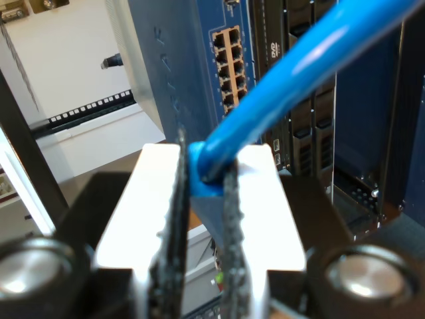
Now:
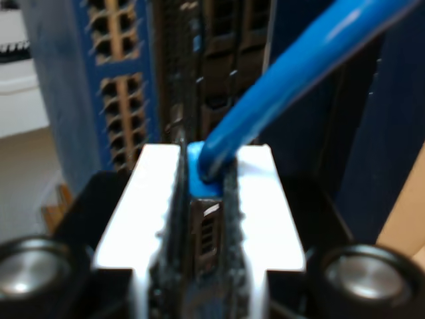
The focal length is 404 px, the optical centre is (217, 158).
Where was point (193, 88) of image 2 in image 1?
[285, 126]
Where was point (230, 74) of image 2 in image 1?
[310, 112]
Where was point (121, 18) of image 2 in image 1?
[237, 94]
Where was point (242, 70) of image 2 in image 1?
[318, 107]
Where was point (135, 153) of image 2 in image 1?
hidden
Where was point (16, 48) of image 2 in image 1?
[118, 98]
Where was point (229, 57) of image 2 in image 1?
[308, 101]
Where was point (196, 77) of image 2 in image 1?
[286, 119]
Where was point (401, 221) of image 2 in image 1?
out of view
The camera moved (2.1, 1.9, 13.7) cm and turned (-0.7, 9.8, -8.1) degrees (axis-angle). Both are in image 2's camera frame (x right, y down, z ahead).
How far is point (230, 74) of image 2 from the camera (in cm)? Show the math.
In image 1: (310, 112)
Lens distortion: small
With the camera's turn undone = (310, 112) rotated by (0.7, -9.8, 8.1) degrees = (245, 117)
Disparity in y = 117 - 74 = 43 px
Pixels from centre = 117 - 158 = -41 px
Depth = (focal length × move down - pixels from centre × move ahead) / disparity = (404 × 1.9 - (-41) × 13.7) / 43 = (767.6 - (-561.7)) / 43 = 1329.3 / 43 = 30.9 cm
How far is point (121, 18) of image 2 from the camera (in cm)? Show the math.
In image 1: (237, 94)
Lens distortion: small
With the camera's turn undone = (237, 94) rotated by (0.7, -9.8, 8.1) degrees = (177, 87)
Disparity in y = 87 - 18 = 69 px
Pixels from centre = 87 - 158 = -71 px
Depth = (focal length × move down - pixels from centre × move ahead) / disparity = (404 × 1.9 - (-71) × 13.7) / 69 = (767.6 - (-972.7)) / 69 = 1740.3 / 69 = 25.2 cm
